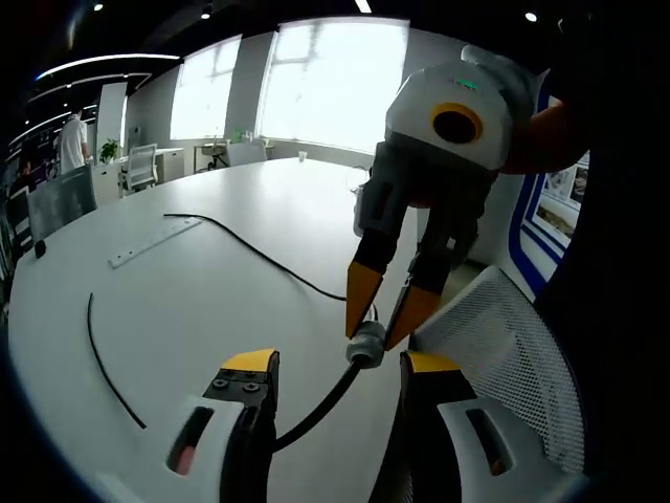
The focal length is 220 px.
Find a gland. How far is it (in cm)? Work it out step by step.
Location: (366, 340)
Endpoints: (347, 342), (383, 345)
Apparent span = √((383 − 347)² + (345 − 342)²) = 36 px
Actual span ≈ 2.1 cm
Distance = focal length × actual span ÷ apparent span = 220 × 2.1 ÷ 36 = 12.8 cm
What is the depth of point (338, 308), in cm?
35.6
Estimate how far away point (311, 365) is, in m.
0.254
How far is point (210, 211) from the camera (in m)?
0.609
